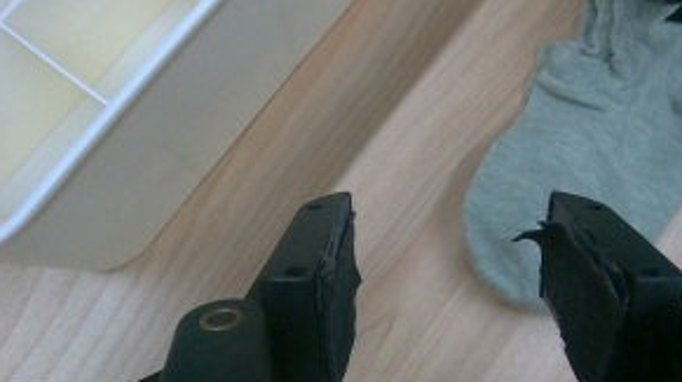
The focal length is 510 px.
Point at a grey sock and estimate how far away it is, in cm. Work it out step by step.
Location: (619, 134)
Endpoints: (530, 89), (680, 201)
Span in the image = √((680 - 530)² + (201 - 89)²) = 187 px
Actual span ≈ 7.6 cm
Depth = focal length · actual span / span in the image = 510 · 7.6 / 187 = 20.7 cm
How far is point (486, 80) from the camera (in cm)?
21.6
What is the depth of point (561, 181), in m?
0.184
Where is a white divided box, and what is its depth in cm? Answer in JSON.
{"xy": [106, 64], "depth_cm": 19.8}
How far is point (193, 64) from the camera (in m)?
0.142
